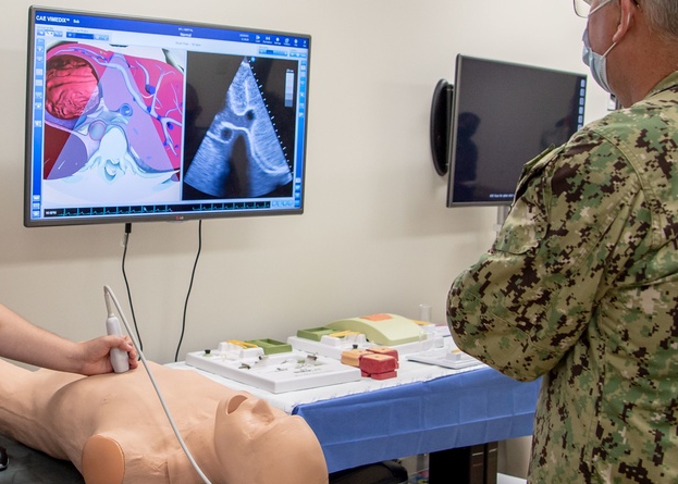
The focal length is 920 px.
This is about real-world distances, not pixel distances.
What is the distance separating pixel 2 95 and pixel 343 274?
1.39 m

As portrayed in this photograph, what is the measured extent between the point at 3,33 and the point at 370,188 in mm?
1455

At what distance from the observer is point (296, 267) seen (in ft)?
10.1

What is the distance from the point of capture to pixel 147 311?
2.66 meters

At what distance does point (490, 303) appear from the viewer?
4.32 ft

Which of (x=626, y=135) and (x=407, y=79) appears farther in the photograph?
(x=407, y=79)

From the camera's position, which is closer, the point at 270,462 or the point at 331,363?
the point at 270,462

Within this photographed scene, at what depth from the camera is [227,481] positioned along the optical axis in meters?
1.57

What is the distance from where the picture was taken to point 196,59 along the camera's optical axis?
246cm

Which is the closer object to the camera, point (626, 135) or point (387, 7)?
point (626, 135)

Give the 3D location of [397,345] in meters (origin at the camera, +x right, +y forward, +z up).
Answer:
(0.18, 2.86, -0.32)

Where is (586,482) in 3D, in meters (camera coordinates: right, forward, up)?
(0.35, 1.36, -0.34)

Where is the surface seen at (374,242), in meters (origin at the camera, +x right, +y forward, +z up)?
(0.13, 3.35, 0.00)

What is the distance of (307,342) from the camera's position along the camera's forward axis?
2849 millimetres

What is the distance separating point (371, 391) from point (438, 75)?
1.56 m

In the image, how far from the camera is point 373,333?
2.90 metres

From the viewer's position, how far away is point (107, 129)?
2295mm

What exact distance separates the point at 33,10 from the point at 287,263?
1.26 meters

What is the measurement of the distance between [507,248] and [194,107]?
1.39m

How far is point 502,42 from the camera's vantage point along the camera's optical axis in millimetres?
3789

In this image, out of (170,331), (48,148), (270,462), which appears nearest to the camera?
(270,462)

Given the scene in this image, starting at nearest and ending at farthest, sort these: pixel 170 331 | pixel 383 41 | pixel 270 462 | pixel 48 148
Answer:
pixel 270 462 < pixel 48 148 < pixel 170 331 < pixel 383 41

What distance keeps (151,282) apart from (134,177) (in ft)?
1.33
